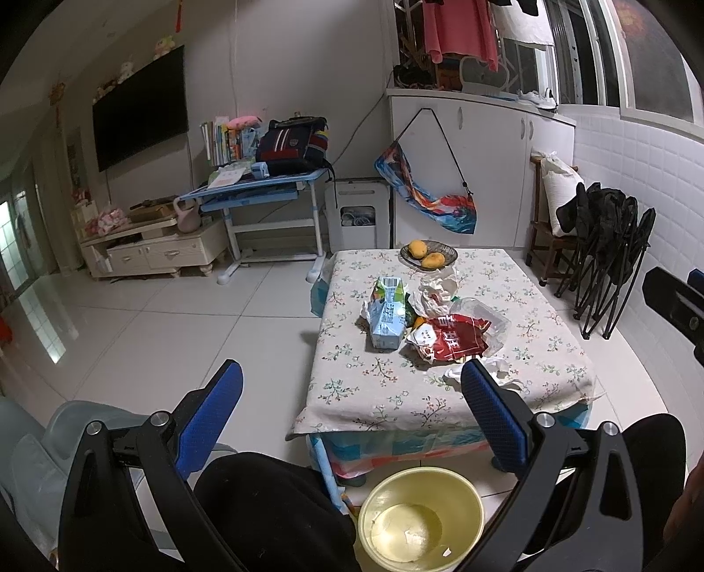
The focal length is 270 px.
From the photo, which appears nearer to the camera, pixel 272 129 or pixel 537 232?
pixel 272 129

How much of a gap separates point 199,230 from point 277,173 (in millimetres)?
731

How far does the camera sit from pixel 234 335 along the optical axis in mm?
1149

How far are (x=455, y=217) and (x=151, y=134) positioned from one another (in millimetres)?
2245

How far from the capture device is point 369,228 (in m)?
1.55

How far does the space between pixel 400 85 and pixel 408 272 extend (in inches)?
54.43

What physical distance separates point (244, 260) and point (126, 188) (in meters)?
1.46

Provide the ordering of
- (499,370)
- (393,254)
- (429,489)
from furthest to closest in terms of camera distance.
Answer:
1. (393,254)
2. (429,489)
3. (499,370)

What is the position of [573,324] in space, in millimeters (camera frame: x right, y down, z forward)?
(1101, 191, 988)

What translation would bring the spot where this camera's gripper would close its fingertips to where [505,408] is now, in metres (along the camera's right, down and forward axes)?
(0.054, 0.007, -0.055)

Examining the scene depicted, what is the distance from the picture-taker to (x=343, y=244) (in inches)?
63.66

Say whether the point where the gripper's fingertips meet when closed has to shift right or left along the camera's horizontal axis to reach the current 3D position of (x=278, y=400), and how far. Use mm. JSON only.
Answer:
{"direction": "left", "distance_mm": 248}

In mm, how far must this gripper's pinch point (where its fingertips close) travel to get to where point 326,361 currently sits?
310

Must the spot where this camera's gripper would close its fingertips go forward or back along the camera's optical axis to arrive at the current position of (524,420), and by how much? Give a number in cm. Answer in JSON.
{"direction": "back", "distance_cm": 6.5}

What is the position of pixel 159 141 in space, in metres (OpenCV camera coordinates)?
(-1.440, -1.090, 1.455)

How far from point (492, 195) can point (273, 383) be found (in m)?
1.49

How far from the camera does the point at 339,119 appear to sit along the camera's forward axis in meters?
1.44

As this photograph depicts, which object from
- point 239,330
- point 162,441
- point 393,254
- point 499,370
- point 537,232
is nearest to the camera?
point 162,441

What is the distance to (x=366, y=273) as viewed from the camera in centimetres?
65.9

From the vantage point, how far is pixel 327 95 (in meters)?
1.36

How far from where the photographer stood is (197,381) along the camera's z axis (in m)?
0.92

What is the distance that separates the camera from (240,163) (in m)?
1.36

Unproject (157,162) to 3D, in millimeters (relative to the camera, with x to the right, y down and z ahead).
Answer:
(-1534, -983, 1589)

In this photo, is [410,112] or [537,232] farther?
[537,232]

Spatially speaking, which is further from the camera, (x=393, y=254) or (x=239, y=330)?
(x=239, y=330)

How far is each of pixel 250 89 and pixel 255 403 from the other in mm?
1788

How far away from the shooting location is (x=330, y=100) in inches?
54.35
